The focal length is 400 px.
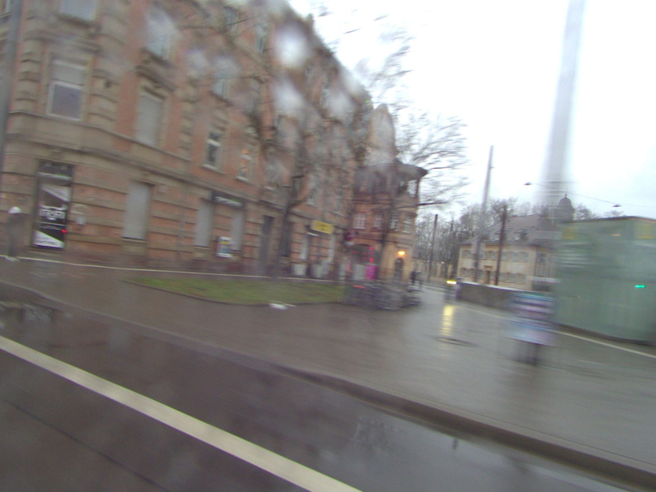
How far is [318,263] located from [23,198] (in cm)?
1971

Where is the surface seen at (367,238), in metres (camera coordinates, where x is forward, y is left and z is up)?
(45.44, -4.33, 0.81)

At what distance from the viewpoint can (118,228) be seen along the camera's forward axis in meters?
16.1

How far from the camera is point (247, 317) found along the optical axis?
28.7 feet

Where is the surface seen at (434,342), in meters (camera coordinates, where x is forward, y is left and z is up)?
(8.59, -2.25, -1.97)

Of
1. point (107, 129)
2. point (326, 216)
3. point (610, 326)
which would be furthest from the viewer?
point (326, 216)

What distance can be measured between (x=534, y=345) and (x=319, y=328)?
4.07 m

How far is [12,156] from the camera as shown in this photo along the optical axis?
47.8ft

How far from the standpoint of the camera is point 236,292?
12129 millimetres

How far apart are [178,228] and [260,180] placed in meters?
6.78

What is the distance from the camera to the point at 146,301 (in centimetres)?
907

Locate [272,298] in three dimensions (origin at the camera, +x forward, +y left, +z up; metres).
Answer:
(12.60, 1.77, -1.58)

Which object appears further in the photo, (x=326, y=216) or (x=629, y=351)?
(x=326, y=216)

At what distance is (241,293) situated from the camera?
1236 centimetres

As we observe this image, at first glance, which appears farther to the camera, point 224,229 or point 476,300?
point 476,300

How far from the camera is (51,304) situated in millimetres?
7507

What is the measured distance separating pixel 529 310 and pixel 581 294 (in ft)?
33.5

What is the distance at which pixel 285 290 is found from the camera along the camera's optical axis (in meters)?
14.8

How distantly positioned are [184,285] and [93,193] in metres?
5.84

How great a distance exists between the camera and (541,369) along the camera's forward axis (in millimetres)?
7080

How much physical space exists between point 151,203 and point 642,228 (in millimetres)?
18650

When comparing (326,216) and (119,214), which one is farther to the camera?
(326,216)

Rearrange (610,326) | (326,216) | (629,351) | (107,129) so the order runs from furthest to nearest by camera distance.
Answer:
(326,216), (107,129), (610,326), (629,351)
